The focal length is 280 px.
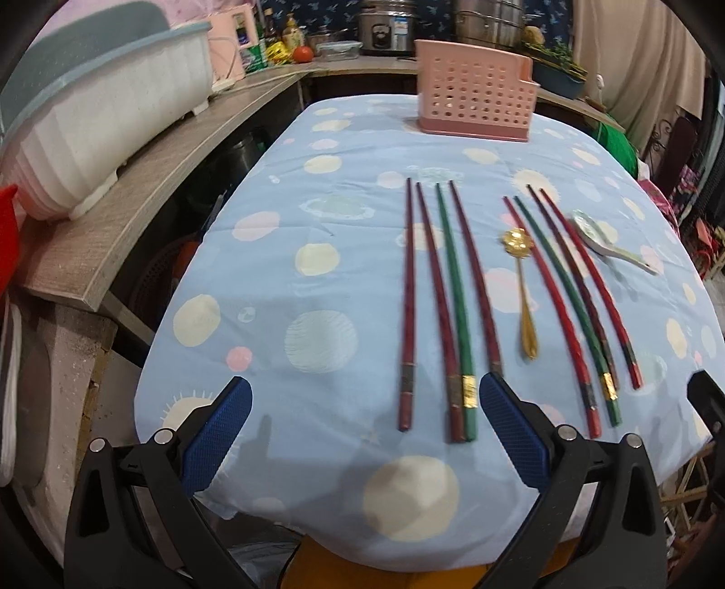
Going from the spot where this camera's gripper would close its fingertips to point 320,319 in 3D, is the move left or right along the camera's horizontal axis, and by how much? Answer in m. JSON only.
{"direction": "left", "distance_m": 0.029}

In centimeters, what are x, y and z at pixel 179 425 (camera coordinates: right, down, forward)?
(-12.6, 9.0, 14.5)

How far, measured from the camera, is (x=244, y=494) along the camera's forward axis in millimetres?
121

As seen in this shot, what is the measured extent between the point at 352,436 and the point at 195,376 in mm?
117

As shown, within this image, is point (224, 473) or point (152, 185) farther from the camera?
point (152, 185)

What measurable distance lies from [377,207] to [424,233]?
53mm

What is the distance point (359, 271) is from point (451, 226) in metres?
0.095

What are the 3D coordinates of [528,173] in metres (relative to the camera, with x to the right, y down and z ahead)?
(0.209, -0.152, 0.285)

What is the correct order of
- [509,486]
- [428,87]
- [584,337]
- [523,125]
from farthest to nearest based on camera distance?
[523,125]
[428,87]
[584,337]
[509,486]

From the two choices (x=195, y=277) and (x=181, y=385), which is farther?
(x=195, y=277)

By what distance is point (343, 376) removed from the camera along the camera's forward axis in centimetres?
16.4

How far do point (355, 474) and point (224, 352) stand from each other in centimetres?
11.9

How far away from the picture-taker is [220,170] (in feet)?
1.781

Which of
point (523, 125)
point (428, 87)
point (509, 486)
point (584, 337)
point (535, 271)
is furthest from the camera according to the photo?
point (523, 125)

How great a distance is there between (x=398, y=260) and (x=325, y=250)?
0.060 meters

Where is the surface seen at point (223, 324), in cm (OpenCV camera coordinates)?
(-10.5, 2.3, 19.0)

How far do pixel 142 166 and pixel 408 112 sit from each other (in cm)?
43.5

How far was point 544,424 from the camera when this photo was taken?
6.8 centimetres

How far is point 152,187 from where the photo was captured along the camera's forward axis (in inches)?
8.01

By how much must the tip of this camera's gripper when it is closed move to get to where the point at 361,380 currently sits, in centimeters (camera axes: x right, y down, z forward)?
(-0.1, 1.8, 3.1)

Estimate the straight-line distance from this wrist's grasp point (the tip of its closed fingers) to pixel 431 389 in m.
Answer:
0.053

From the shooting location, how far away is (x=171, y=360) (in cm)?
17.3

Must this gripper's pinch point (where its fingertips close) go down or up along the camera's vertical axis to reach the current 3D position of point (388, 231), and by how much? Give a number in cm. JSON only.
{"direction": "up", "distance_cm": 8.8}

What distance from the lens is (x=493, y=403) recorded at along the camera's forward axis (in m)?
0.097

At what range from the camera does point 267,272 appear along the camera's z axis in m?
0.216

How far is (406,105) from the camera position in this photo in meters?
0.444

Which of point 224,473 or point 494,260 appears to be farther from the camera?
point 494,260
